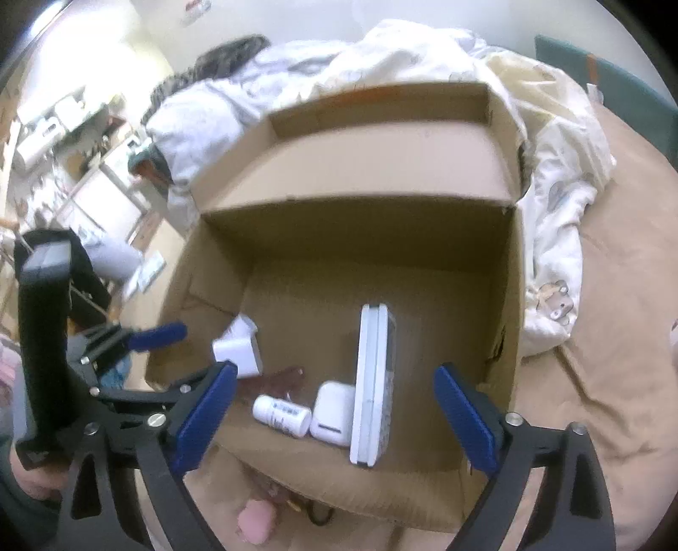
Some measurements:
Which has the larger depth value, point (156, 304) or point (133, 403)? Answer: Point (156, 304)
Need to know the nearer one: point (284, 287) or point (354, 441). Answer: Point (354, 441)
Estimate the distance from the camera to point (257, 327). Answer: Around 0.283 meters
Point (448, 274) is how far from the camera? Answer: Around 0.222 meters
Depth of point (395, 240) from the viewer? Answer: Around 0.200 meters
What is the distance between point (156, 304) and point (395, 240), measured point to point? Answer: Around 1.435 meters
